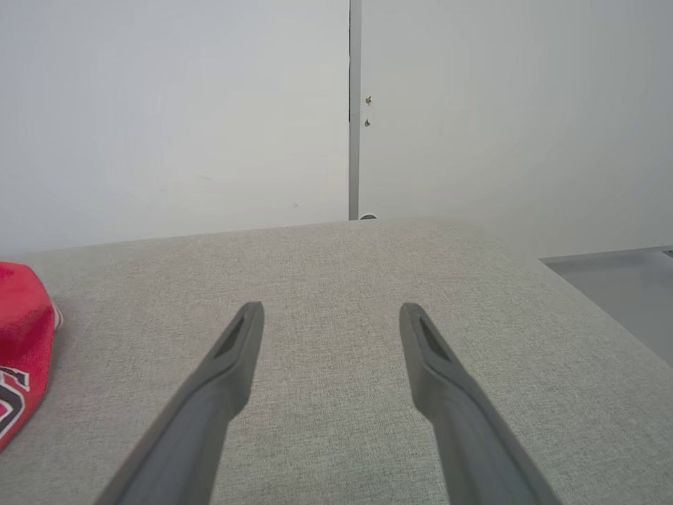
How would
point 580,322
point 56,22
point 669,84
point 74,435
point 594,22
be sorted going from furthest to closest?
1. point 669,84
2. point 594,22
3. point 56,22
4. point 580,322
5. point 74,435

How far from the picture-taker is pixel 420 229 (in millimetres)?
426

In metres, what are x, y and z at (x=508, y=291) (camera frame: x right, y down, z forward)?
(0.152, 0.034, 0.305)

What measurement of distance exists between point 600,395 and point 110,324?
0.34m

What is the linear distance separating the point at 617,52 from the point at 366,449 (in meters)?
0.83

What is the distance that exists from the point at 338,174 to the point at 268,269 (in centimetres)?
33.7

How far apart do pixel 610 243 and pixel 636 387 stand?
2.692 feet

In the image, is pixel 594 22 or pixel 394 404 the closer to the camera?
pixel 394 404

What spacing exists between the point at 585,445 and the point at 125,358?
286mm

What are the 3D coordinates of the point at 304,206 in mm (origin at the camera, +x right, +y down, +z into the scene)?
(-58, -83, 633)

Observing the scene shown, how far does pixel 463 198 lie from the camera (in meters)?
0.74

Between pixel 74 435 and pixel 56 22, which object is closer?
pixel 74 435

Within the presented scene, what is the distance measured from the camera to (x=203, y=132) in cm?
54.5

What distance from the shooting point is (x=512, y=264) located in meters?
0.35

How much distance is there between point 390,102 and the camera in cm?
63.2

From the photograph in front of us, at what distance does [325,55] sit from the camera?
529 mm

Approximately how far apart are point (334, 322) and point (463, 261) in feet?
0.54

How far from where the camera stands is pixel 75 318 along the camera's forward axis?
260 mm

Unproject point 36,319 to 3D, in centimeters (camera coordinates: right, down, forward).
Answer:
(-19.3, 4.3, 21.0)

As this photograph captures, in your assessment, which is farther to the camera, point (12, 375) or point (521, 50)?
point (521, 50)

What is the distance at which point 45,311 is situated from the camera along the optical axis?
0.22 metres

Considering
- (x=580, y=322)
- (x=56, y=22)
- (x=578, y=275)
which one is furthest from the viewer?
(x=578, y=275)

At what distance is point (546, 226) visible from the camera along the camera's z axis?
0.81m
